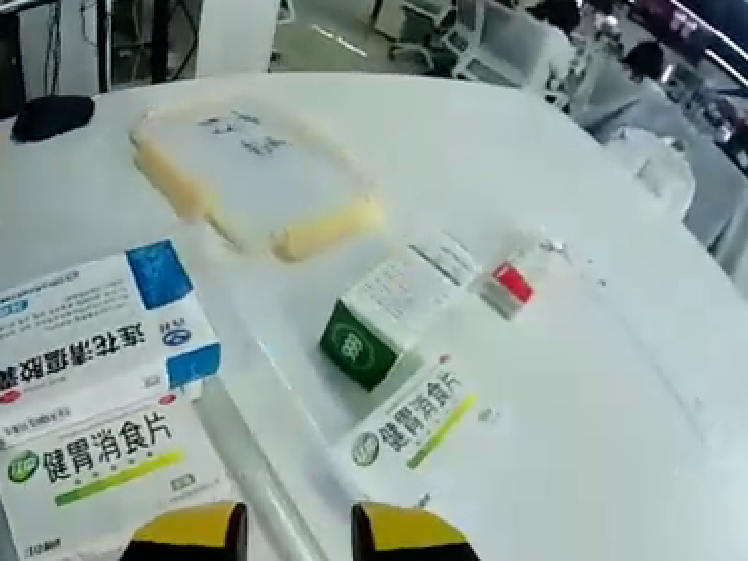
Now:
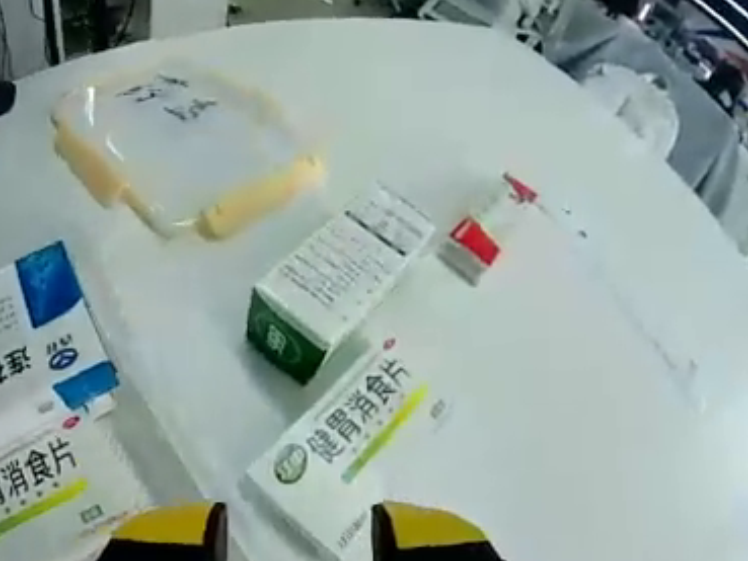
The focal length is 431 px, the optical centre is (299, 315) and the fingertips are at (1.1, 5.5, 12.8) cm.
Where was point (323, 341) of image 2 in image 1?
[398, 347]
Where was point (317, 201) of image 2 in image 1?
[376, 235]
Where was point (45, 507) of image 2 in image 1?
[136, 473]
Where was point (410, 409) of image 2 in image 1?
[462, 413]
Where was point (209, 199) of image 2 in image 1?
[281, 225]
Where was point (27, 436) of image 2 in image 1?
[125, 407]
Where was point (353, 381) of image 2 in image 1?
[416, 386]
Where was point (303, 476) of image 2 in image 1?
[375, 461]
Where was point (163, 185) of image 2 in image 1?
[240, 208]
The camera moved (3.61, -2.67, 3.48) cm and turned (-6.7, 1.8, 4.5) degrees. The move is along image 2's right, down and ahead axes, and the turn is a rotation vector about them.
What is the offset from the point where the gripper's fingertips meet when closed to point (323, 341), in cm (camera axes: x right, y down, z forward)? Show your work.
Match in image 1: (398, 347)
Lens distortion: small
Corrected for the turn = (398, 347) rotated by (6.7, -1.8, -4.5) degrees = (384, 289)
Parallax in x = 384 - 323 = 61 px
Pixels from centre = 384 - 299 = 85 px
Depth = (focal length * move right - pixels from centre * move ahead) / parallax = (431 * 3.61 - 85 * 3.48) / 61 = (1555.91 - 295.8) / 61 = 1260.11 / 61 = 20.7 cm
Right of the camera = (x - centre x) * depth / focal length = (323 - 299) * 20.7 / 431 = 1.2 cm
Down from the camera = (y - centre y) * depth / focal length = (341 - 315) * 20.7 / 431 = 1.2 cm
Offset = (right, down, depth) - fingertips = (1.2, 1.2, 20.7) - (1.1, 5.5, 12.8) = (0.1, -4.3, 7.9) cm
Would closing now pinch that exact spot? no
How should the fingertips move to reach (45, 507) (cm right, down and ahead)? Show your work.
Match in image 1: (136, 473)
Lens distortion: too large to triangulate
Depth by eye ≈ 15.5 cm
Right of the camera ≈ -11.5 cm
Down from the camera ≈ 8.7 cm
Offset = (right, down, depth) - fingertips = (-11.5, 8.7, 15.5) - (1.1, 5.5, 12.8) = (-12.6, 3.2, 2.7) cm
Would closing now pinch that exact spot? no
